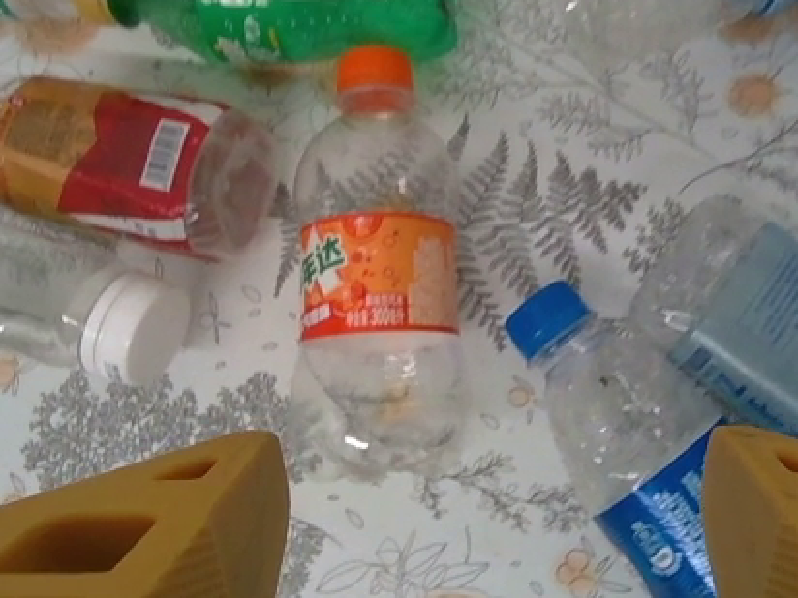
Q: If image x increased to the left instead, would the x of the blue-capped bottle at pixel (632, 422) minus the x of the white cap at pixel (132, 337) be negative or positive? Answer in JSON.
A: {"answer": "negative"}
Q: If you tore the picture into two strips with a vertical tear separating the blue-capped bottle at pixel (632, 422) from the white cap at pixel (132, 337), which strip would the white cap at pixel (132, 337) be on, the left or right strip? Answer in JSON.
A: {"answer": "left"}
